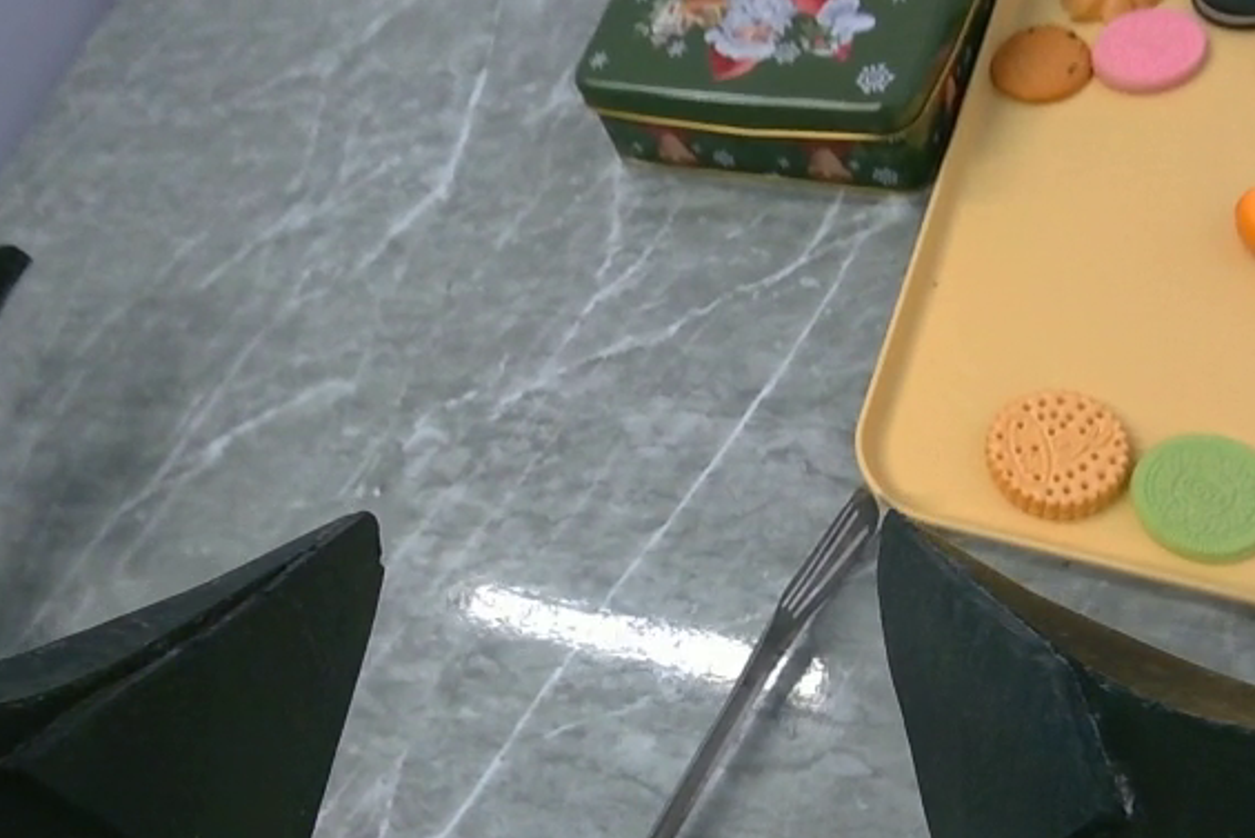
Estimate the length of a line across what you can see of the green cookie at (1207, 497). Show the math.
Real span ≈ 4.5 cm
Opposite edges: (1207, 434), (1207, 561)
Span in pixels = 561 - 434 = 127 px
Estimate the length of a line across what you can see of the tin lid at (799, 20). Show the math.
Real span ≈ 17.2 cm
Opposite edges: (603, 20), (967, 20)
Span in pixels = 967 - 603 = 364 px
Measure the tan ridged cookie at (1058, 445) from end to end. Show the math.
Real span ≈ 4.9 cm
Opposite edges: (1058, 390), (1058, 519)
Span in pixels = 519 - 390 = 129 px
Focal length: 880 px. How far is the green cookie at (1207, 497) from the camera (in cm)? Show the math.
Depth = focal length · real span / span in pixels = 880 · 4.5 / 127 = 31.2 cm
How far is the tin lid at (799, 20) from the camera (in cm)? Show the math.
Depth = focal length · real span / span in pixels = 880 · 17.2 / 364 = 41.6 cm
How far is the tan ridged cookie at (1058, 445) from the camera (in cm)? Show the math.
Depth = focal length · real span / span in pixels = 880 · 4.9 / 129 = 33.4 cm
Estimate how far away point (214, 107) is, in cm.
64.2
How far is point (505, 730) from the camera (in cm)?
35.3
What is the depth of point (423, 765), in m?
0.359
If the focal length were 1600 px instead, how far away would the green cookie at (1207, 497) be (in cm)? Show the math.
Depth = focal length · real span / span in pixels = 1600 · 4.5 / 127 = 56.7 cm
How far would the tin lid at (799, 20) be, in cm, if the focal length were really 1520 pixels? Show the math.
Depth = focal length · real span / span in pixels = 1520 · 17.2 / 364 = 71.8 cm
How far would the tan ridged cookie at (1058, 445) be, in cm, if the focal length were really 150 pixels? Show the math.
Depth = focal length · real span / span in pixels = 150 · 4.9 / 129 = 5.7 cm
